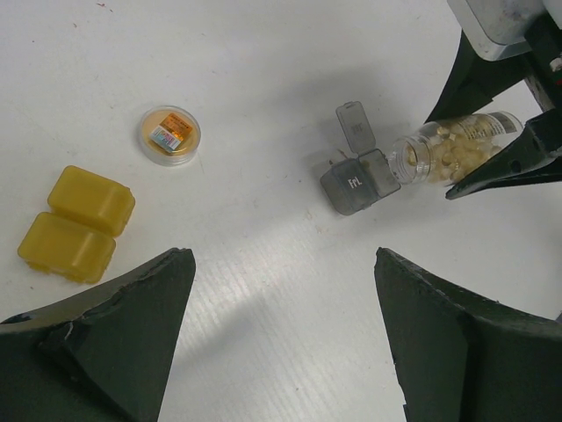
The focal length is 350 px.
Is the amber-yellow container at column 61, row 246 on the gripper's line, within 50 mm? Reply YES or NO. NO
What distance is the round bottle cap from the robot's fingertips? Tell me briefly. Around 128 mm, I'd say.
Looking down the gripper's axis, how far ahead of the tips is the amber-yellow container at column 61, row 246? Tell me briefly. 16 mm more.
